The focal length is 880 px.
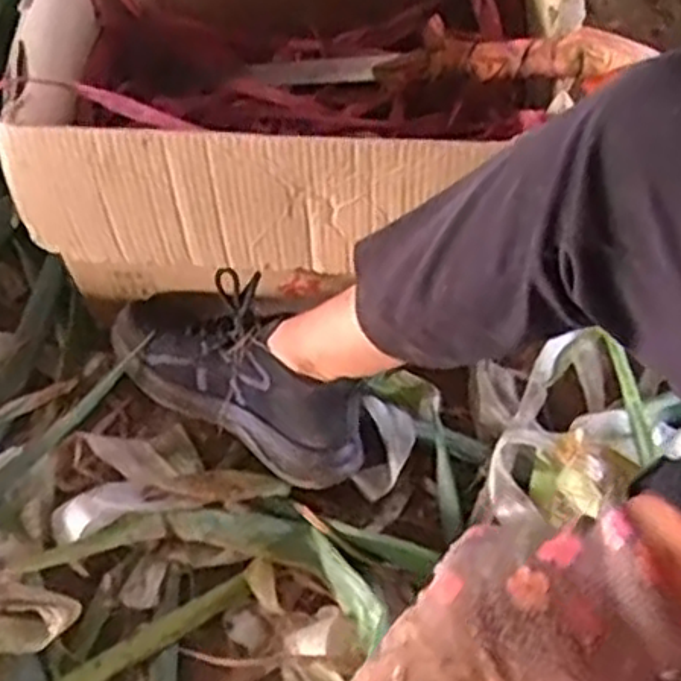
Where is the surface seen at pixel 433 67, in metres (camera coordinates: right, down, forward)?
(0.082, -0.238, 0.762)

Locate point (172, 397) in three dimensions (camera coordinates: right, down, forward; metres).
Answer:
(-0.144, 0.049, 0.767)

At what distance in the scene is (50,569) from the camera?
0.728 meters

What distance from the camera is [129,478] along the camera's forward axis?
77.2cm

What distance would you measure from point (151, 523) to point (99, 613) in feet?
0.260

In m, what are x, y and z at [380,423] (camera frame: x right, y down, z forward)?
(0.036, 0.073, 0.782)

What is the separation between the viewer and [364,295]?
2.163ft

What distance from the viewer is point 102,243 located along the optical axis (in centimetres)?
71.4

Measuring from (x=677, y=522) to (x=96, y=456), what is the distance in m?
0.576

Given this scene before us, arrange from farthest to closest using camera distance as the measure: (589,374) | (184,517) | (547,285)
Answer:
(589,374) > (184,517) > (547,285)

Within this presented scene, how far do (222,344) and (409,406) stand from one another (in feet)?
0.587

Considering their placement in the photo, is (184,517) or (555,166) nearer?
(555,166)

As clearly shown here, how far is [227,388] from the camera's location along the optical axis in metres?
0.754

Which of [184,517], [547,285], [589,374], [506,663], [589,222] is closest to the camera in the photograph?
[506,663]

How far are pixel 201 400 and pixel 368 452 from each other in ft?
0.501

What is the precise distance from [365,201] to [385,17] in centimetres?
29.5

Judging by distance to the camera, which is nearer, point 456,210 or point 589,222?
point 589,222

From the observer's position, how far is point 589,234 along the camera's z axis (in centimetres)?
48.5

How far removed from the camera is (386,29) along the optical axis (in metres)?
0.869

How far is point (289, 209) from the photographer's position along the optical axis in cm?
67.4

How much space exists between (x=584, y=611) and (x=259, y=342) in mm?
469

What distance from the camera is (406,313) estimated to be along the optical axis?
63.1cm
